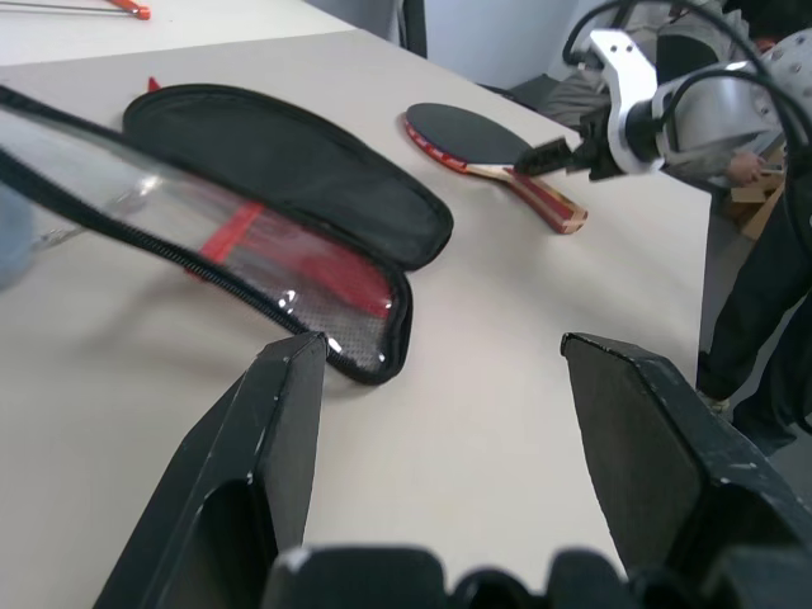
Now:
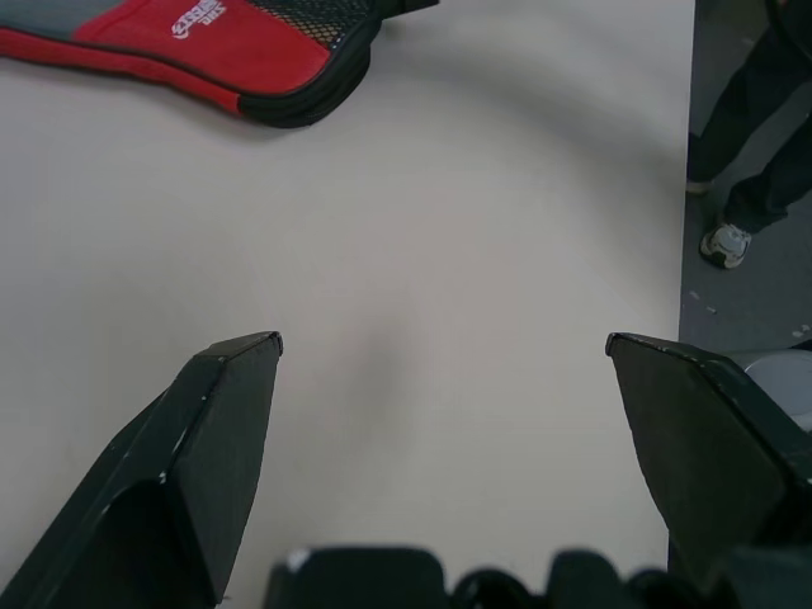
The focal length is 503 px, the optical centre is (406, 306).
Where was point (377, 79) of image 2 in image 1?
[439, 271]
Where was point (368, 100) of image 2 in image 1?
[429, 287]
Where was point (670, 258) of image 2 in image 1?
hidden
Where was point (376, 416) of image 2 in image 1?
hidden
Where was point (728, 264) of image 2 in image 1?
hidden
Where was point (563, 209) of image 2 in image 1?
hidden
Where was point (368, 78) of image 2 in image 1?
[432, 269]
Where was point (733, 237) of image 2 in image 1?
hidden
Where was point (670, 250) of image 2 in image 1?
hidden
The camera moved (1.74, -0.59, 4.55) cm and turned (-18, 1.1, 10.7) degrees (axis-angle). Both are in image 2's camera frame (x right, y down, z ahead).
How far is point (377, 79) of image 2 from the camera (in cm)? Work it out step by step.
Match in image 1: (439, 271)
Lens distortion: small
Without the rotation = (439, 271) rotated by (18, -1.1, -10.7) degrees = (408, 99)
Shift in x = 408 - 377 = 31 px
Pixels from centre = 408 - 406 = 2 px
Depth = (focal length · move right - pixels from centre · move ahead) / shift = (503 · 1.74 - 2 · 4.55) / 31 = (875.22 - 9.1) / 31 = 866.12 / 31 = 27.9 cm
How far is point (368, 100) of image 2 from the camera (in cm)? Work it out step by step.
Match in image 1: (429, 287)
Lens distortion: small
Without the rotation = (429, 287) rotated by (18, -1.1, -10.7) degrees = (401, 119)
Shift in x = 401 - 368 = 33 px
Pixels from centre = 401 - 406 = -5 px
Depth = (focal length · move right - pixels from centre · move ahead) / shift = (503 · 1.74 - (-5) · 4.55) / 33 = (875.22 - (-22.75)) / 33 = 897.97 / 33 = 27.2 cm
